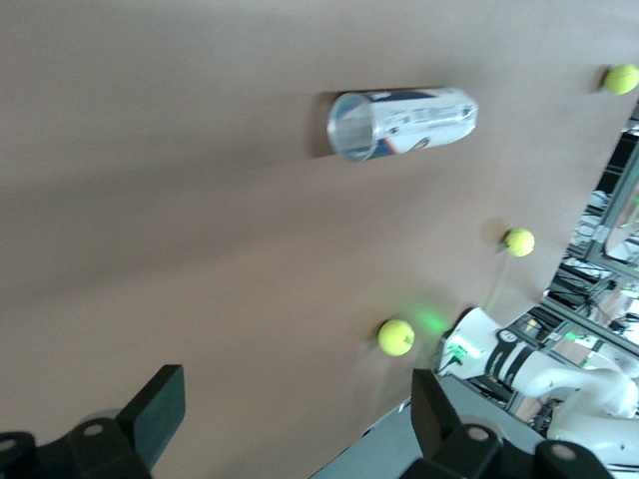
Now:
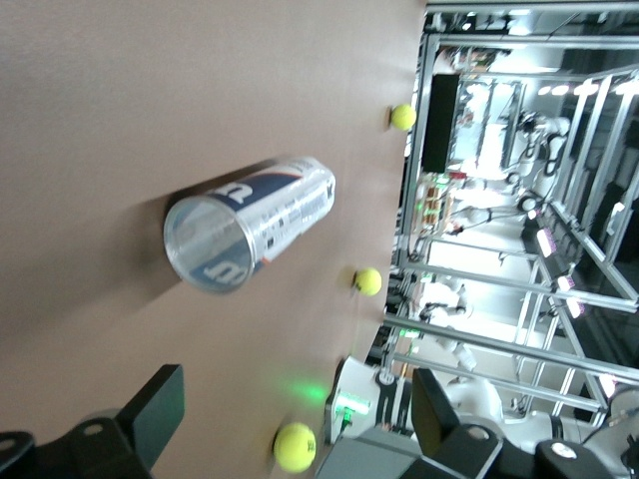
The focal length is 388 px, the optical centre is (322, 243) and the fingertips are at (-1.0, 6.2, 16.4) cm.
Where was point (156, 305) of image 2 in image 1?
[315, 161]
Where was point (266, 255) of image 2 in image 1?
[388, 140]
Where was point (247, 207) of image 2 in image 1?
[379, 102]
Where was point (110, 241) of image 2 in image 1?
[297, 111]
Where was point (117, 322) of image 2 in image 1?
[290, 161]
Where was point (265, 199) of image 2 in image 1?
[396, 101]
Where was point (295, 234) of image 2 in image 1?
[419, 135]
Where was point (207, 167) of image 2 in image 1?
[371, 78]
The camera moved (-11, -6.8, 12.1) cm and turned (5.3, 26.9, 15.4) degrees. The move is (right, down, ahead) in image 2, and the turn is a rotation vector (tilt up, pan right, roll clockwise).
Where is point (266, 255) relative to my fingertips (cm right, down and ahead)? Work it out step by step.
Same point in image 1: (388, 140)
Lens distortion: small
With the camera's turn undone = (388, 140) rotated by (-5.3, -26.9, -15.4) degrees = (178, 185)
Disparity in x = 178 - 266 = -88 px
Pixels from centre = 178 - 322 = -144 px
Depth = (focal length * move right - pixels from centre * move ahead) / disparity = (388 * (-11) - (-144) * 12.1) / (-88) = (-4268 - (-1742.4)) / (-88) = -2525.6 / (-88) = 28.7 cm
Right of the camera = (x - centre x) * depth / focal length = (266 - 322) * 28.7 / 388 = -4.1 cm
Down from the camera = (y - centre y) * depth / focal length = (255 - 243) * 28.7 / 388 = 0.9 cm
From the fingertips = (right, down, depth) - fingertips = (-4.1, 0.9, 28.7) - (-1.0, 6.2, 16.4) = (-3.1, -5.3, 12.3) cm
Between the fingers? no
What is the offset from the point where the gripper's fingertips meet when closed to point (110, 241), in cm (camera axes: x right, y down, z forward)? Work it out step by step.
Same point in image 1: (297, 111)
Lens distortion: small
With the camera's turn undone = (297, 111) rotated by (-5.3, -26.9, -15.4) degrees = (61, 170)
Disparity in y = 170 - 241 = -71 px
Pixels from centre = 170 - 243 = -73 px
Depth = (focal length * move down - pixels from centre * move ahead) / disparity = (388 * (-6.8) - (-73) * 12.1) / (-71) = (-2638.4 - (-883.3)) / (-71) = -1755.1 / (-71) = 24.7 cm
Right of the camera ≈ -13.6 cm
Down from the camera ≈ -0.1 cm
From the fingertips = (right, down, depth) - fingertips = (-13.6, -0.1, 24.7) - (-1.0, 6.2, 16.4) = (-12.6, -6.3, 8.3) cm
Between the fingers? no
